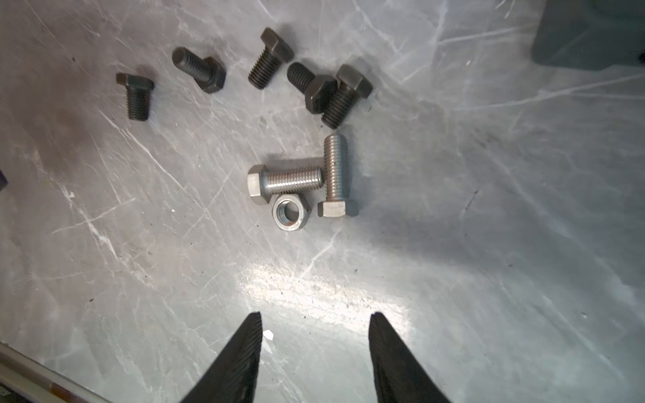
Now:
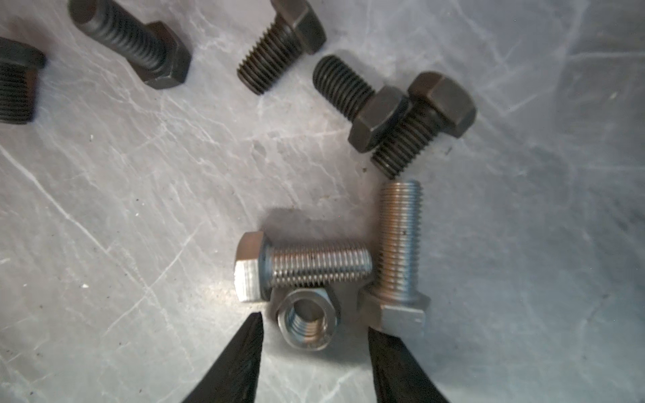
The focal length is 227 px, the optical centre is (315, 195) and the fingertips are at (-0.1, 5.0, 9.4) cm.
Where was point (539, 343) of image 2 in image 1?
[435, 227]
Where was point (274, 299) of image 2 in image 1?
[271, 203]
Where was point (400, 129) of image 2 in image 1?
[333, 99]
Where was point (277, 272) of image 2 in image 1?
[270, 185]
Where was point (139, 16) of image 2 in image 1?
[200, 55]
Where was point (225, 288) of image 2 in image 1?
[247, 205]
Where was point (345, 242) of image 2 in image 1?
[309, 168]
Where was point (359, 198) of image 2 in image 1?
[319, 144]
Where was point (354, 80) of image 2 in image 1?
[306, 74]
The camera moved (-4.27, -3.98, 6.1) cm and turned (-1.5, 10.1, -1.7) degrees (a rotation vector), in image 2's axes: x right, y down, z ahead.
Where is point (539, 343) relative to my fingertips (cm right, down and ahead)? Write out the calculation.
In image 1: (435, 227)
Lens distortion: small
With the camera's turn undone = (435, 227) rotated by (1.5, -10.1, 1.7) degrees = (387, 222)
Parallax in x = 387 - 539 = -152 px
Pixels from centre = 387 - 315 = 72 px
Depth = (focal length × move right - pixels from centre × move ahead) / parallax = (227 × (-4.27) - 72 × 6.1) / (-152) = (-969.29 - 439.2) / (-152) = -1408.49 / (-152) = 9.3 cm
Right of the camera ≈ 9.2 cm
Down from the camera ≈ 5.7 cm
Offset = (right, down, depth) - fingertips = (9.2, 5.7, 9.3) - (-0.1, 5.0, 9.4) = (9.3, 0.7, -0.1) cm
Between the fingers? no
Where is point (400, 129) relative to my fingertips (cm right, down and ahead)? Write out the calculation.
In image 1: (333, 99)
Lens distortion: small
With the camera's turn undone = (333, 99) rotated by (1.5, -10.1, 1.7) degrees = (296, 92)
Parallax in x = 296 - 400 = -104 px
Pixels from centre = 296 - 315 = -19 px
Depth = (focal length × move right - pixels from centre × move ahead) / parallax = (227 × (-4.27) - (-19) × 6.1) / (-104) = (-969.29 - (-115.9)) / (-104) = -853.39 / (-104) = 8.2 cm
Right of the camera ≈ 3.1 cm
Down from the camera ≈ -2.2 cm
Offset = (right, down, depth) - fingertips = (3.1, -2.2, 8.2) - (-0.1, 5.0, 9.4) = (3.2, -7.2, -1.2) cm
Between the fingers? no
